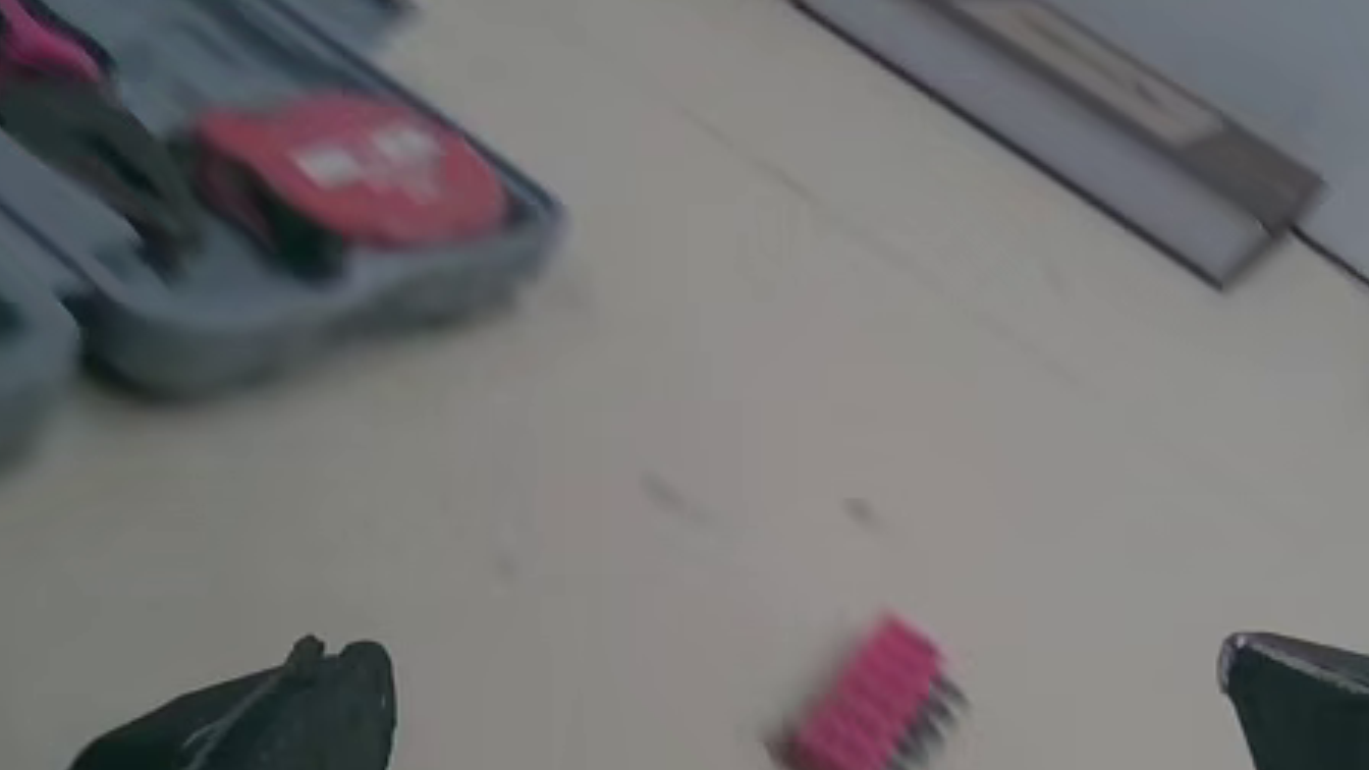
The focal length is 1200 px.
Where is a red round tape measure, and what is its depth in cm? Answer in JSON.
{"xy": [356, 166], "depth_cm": 26.1}
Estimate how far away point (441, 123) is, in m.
0.290
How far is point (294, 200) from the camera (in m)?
0.248
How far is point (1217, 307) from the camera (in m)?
0.525
